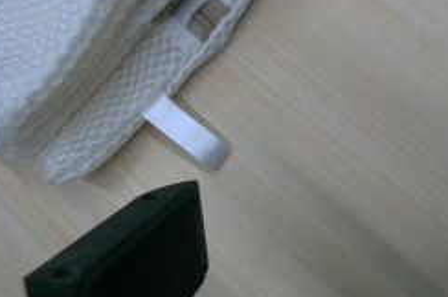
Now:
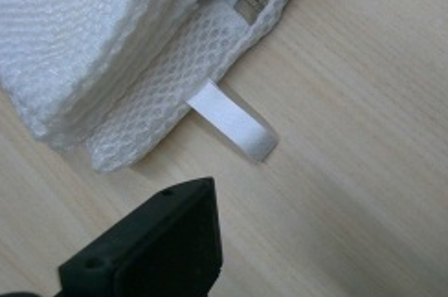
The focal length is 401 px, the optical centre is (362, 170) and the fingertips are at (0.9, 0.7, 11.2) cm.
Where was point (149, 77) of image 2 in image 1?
[104, 92]
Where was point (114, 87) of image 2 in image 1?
[69, 100]
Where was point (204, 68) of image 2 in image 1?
[158, 83]
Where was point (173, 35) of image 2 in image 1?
[127, 52]
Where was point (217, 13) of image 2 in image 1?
[170, 32]
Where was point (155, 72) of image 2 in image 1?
[110, 87]
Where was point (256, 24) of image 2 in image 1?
[208, 42]
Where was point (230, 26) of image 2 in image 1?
[183, 44]
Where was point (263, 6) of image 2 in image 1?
[214, 25]
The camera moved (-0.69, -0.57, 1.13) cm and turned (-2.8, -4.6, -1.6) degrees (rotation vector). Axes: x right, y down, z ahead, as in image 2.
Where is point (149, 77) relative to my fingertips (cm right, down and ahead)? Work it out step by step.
Match in image 1: (104, 92)
Lens distortion: small
Without the rotation = (104, 92) rotated by (2.8, 4.6, 1.6) degrees = (147, 69)
Shift in y = 69 - 77 = -8 px, too small to triangulate
Estimated depth ≈ 13.2 cm
Right of the camera = (x - centre x) * depth / focal length = (149 - 362) * 13.2 / 401 = -7.0 cm
Down from the camera = (y - centre y) * depth / focal length = (77 - 170) * 13.2 / 401 = -3.1 cm
Offset = (right, down, depth) - fingertips = (-7.0, -3.1, 13.2) - (0.9, 0.7, 11.2) = (-7.9, -3.8, 2.0) cm
Would closing now pinch that exact spot? no
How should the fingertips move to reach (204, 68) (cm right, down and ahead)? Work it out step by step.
Match in image 1: (158, 83)
Lens distortion: small
Without the rotation = (158, 83) rotated by (2.8, 4.6, 1.6) degrees = (198, 61)
Shift in y = 61 - 68 = -7 px, too small to triangulate
Estimated depth ≈ 13.2 cm
Right of the camera = (x - centre x) * depth / focal length = (204 - 362) * 13.2 / 401 = -5.2 cm
Down from the camera = (y - centre y) * depth / focal length = (68 - 170) * 13.2 / 401 = -3.4 cm
Offset = (right, down, depth) - fingertips = (-5.2, -3.4, 13.2) - (0.9, 0.7, 11.2) = (-6.1, -4.1, 2.0) cm
Would closing now pinch that exact spot? no
